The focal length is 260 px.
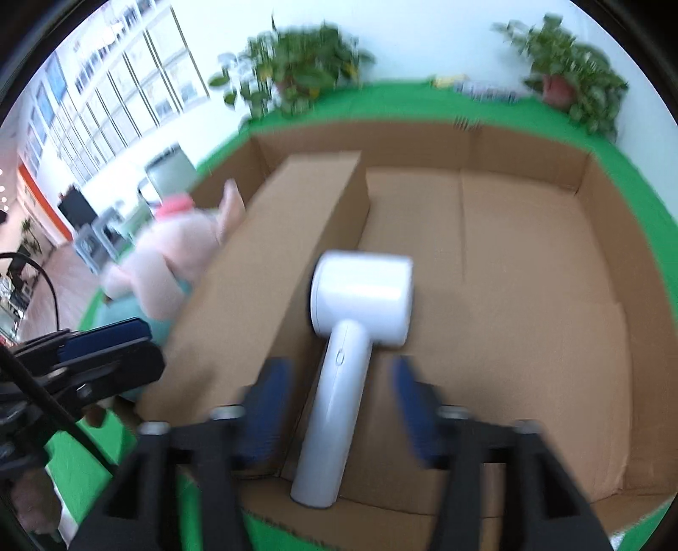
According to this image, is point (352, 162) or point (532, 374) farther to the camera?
point (352, 162)

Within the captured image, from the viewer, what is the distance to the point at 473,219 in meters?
0.231

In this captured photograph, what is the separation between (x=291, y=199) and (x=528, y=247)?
222 mm

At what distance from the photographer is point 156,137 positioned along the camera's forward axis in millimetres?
1159

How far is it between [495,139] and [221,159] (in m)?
0.338

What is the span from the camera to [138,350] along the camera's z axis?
0.267 ft

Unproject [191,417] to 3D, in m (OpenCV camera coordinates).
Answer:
(-0.077, 0.063, 0.108)

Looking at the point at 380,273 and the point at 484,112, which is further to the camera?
the point at 484,112

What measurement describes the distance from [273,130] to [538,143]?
0.342 m

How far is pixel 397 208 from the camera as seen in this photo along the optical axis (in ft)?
0.859

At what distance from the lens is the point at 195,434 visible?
0.214ft

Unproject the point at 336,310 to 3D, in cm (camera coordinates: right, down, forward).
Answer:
(-0.2, 0.9, 15.0)

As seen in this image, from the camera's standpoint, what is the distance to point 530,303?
16.9cm

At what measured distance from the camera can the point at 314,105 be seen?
684mm

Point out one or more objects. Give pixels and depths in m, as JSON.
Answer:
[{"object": "white plastic hair dryer", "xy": [352, 335], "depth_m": 0.147}, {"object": "brown cardboard box", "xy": [530, 263], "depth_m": 0.189}]

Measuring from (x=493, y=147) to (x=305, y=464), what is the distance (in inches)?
13.80

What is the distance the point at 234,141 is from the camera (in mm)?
639

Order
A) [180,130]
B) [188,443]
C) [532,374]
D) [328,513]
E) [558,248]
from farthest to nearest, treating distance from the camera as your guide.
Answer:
[180,130], [558,248], [532,374], [328,513], [188,443]
